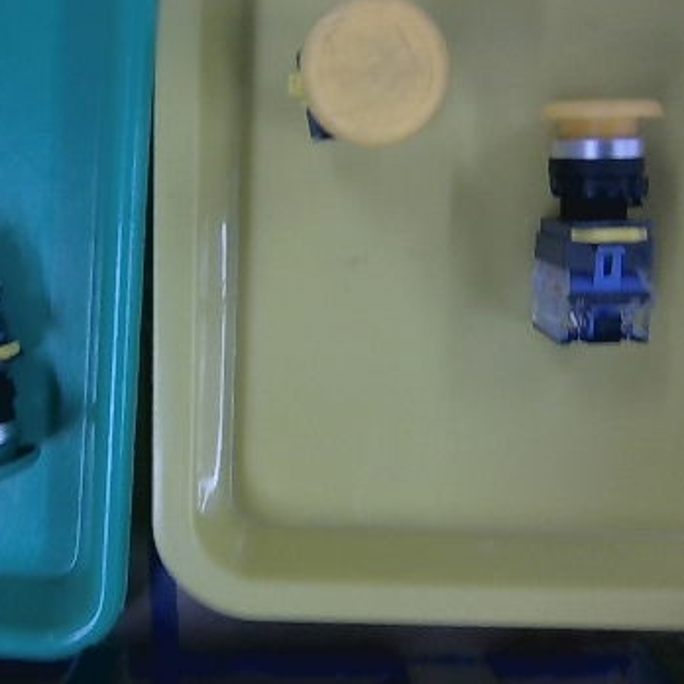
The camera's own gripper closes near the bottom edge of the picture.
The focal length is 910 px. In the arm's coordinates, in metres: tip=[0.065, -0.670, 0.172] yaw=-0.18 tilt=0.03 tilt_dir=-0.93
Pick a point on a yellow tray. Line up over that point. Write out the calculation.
Yellow tray: at (380, 453)
Spot straight below the gripper: (331, 437)
Offset right in the image: about 0.017 m
Offset up in the image: about -0.006 m
Image right, in the arm's axes = (cos(yaw), sin(yaw)) = (cos(-0.18), sin(-0.18)) = (0.984, -0.179)
Image up, in the arm's axes = (-sin(yaw), cos(yaw)) = (0.179, 0.984)
Move = offset right * image right + offset up * image up = 0.017 * (0.984, -0.179) + (-0.006) * (0.179, 0.984) = (0.016, -0.009) m
Goal = tip + move = (0.065, -0.670) + (0.016, -0.009) = (0.081, -0.679) m
Length of the move = sqrt(0.016^2 + (-0.009)^2) = 0.018 m
Lined up to begin with (within 0.02 m)? 0.018 < 0.02, so yes
